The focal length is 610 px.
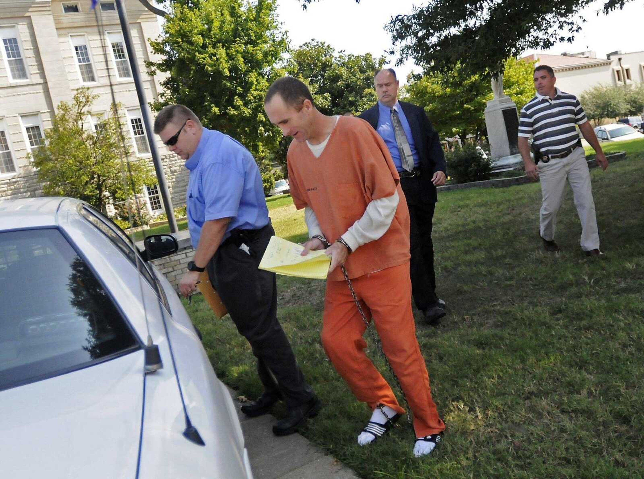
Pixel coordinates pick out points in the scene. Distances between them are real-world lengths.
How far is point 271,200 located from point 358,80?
1704 cm

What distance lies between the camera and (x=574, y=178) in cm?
639

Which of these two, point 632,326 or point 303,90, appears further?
point 632,326

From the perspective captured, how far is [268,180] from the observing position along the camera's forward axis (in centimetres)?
3831

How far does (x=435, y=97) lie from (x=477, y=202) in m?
34.3

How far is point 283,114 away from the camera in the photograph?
9.89 feet

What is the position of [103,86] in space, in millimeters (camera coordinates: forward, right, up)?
(34219, -12243, 8555)

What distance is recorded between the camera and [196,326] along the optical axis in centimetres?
715

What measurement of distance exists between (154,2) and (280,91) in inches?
1014

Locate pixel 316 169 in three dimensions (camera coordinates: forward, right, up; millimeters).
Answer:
(3217, -28, 367)

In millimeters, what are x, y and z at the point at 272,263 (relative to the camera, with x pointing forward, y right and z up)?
(2967, -239, -118)

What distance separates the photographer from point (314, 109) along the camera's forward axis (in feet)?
10.2

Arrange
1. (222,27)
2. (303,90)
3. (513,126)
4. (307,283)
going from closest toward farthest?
(303,90) → (307,283) → (513,126) → (222,27)

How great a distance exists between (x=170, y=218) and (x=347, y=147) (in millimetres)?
8001

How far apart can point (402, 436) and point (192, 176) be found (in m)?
1.93

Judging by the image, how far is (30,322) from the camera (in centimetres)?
227

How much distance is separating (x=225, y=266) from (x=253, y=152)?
78.6ft

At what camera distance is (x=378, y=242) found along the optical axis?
3.23 m

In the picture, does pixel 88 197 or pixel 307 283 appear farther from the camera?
pixel 88 197

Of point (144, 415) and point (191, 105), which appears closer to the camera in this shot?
point (144, 415)

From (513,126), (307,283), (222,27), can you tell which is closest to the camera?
(307,283)

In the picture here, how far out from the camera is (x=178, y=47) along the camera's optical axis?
969 inches

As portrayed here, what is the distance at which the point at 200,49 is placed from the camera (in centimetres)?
2455
